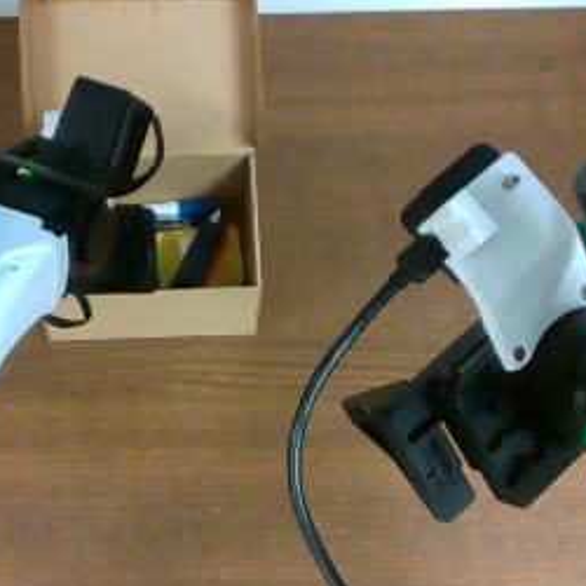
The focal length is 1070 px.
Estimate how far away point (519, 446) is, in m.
0.435
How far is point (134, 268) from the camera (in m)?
0.800
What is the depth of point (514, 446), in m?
0.434
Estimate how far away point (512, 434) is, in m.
0.433
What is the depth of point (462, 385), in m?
0.418
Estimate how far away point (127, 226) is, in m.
0.801
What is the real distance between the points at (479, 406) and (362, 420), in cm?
8.7
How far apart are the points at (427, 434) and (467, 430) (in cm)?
1.9
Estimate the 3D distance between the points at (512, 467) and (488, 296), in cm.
12.5
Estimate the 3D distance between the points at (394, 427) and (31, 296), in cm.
23.8
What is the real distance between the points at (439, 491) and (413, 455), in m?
0.021
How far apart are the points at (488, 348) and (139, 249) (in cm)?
41.1
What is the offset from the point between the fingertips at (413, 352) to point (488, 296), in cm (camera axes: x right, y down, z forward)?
3.8, -2.8, 0.4
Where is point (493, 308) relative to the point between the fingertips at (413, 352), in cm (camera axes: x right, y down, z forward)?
4.1, -2.2, 0.7
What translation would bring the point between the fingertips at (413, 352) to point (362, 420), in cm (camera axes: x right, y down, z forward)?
-3.0, 3.2, -2.8
